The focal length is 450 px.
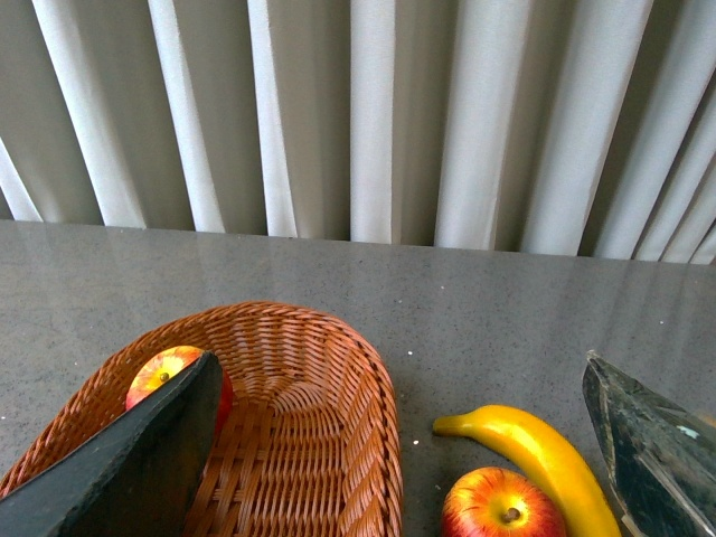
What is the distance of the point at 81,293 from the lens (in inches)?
22.07

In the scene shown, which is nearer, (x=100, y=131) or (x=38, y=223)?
(x=100, y=131)

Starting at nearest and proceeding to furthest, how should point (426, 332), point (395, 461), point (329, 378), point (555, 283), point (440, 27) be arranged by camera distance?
point (395, 461) → point (329, 378) → point (426, 332) → point (440, 27) → point (555, 283)

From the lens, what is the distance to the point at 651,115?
1.785ft

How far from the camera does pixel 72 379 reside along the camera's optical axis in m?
0.431

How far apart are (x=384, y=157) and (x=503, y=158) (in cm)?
15.6

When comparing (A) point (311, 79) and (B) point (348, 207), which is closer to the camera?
(A) point (311, 79)

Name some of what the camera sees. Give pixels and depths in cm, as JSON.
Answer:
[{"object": "banana", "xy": [538, 453], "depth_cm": 32.5}, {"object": "apple", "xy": [501, 510], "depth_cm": 26.5}]

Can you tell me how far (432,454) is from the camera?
1.182 ft

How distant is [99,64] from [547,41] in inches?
22.22

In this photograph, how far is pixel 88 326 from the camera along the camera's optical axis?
503 millimetres

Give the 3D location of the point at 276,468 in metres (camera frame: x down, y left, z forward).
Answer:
(0.141, 0.059, 0.324)

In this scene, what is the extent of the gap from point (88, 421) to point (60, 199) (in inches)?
21.03

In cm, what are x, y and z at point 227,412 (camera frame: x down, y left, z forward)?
(10.4, 9.8, 33.6)

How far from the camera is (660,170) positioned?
0.565m

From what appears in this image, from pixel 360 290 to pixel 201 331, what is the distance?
222 millimetres

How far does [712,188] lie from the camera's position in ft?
1.856

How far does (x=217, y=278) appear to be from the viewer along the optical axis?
0.590 meters
